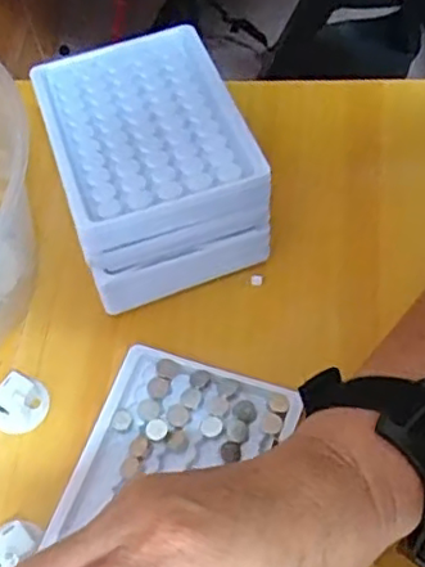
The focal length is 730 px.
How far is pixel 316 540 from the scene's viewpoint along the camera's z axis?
24.0 centimetres

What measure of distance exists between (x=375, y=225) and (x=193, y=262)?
11.9 centimetres

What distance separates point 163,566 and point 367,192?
0.29 m

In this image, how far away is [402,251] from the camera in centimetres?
43.7

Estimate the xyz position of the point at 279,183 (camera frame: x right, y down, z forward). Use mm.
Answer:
(39, -59, 448)

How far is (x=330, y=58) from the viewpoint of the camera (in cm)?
113.3

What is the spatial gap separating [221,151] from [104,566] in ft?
0.73

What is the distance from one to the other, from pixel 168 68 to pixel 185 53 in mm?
16

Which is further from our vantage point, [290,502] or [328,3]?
[328,3]

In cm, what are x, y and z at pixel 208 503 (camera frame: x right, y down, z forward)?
(-0.1, 7.2, 23.7)

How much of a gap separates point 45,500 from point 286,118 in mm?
270

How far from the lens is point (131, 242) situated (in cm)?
36.6

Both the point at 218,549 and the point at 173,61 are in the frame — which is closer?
the point at 218,549

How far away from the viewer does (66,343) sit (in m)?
0.41

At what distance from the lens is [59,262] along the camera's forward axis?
1.385 ft

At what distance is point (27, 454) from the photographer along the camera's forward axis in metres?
0.38

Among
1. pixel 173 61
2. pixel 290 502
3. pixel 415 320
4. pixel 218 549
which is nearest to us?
pixel 218 549

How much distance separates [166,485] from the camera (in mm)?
244

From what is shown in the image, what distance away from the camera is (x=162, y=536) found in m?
0.22

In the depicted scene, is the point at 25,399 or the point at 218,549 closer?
the point at 218,549

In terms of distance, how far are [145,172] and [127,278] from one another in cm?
5.7

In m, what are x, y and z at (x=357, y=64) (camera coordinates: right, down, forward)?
(0.215, -0.325, 1.135)

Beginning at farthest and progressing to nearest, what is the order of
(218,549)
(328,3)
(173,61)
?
(328,3) > (173,61) > (218,549)
